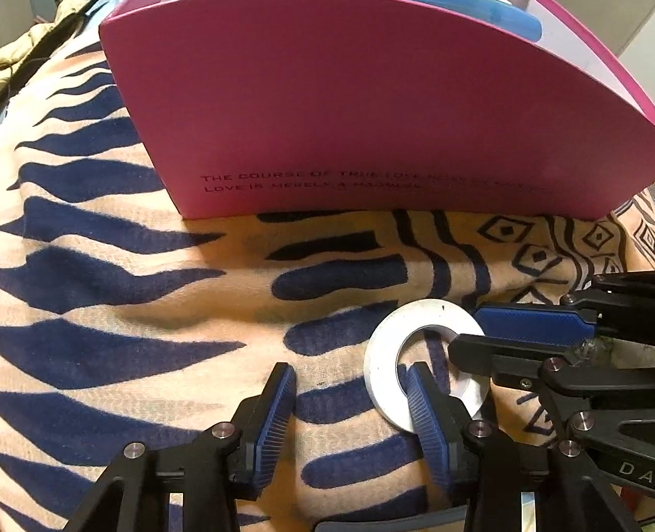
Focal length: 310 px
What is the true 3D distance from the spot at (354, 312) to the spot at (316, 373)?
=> roughly 3.0 cm
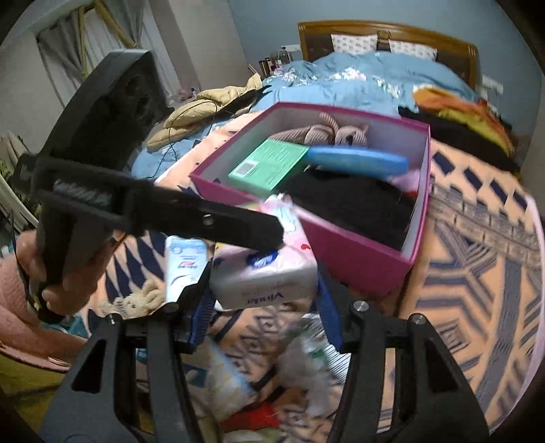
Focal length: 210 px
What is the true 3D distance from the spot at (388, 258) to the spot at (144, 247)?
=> roughly 39.4 cm
